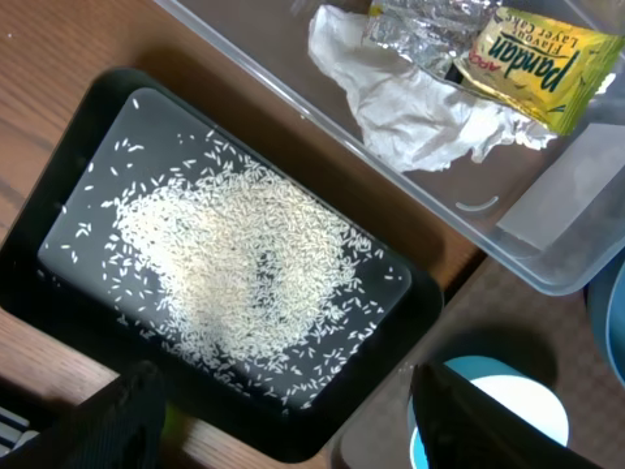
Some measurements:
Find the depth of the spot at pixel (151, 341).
Depth: 12.9 inches.
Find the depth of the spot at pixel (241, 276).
Depth: 12.5 inches.
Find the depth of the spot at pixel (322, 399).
Depth: 14.0 inches.
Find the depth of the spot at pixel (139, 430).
Depth: 3.2 inches.
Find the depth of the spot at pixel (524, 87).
Depth: 9.3 inches.
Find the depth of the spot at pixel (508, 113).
Depth: 10.3 inches.
